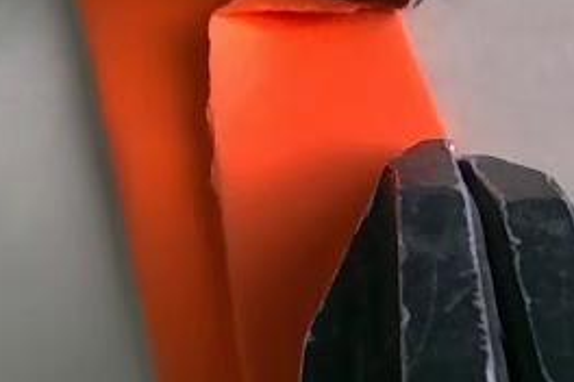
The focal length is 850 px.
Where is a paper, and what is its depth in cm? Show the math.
Pixel: (296, 187)
Opposite edges: (118, 191), (442, 123)
Span in pixels = √((442 - 118)² + (191 - 123)²) = 331 px
Real span ≈ 4.2 cm
Distance = focal length · real span / span in pixels = 850 · 4.2 / 331 = 10.8 cm
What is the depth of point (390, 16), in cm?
11.7
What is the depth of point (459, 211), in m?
0.080
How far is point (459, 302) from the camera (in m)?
0.066
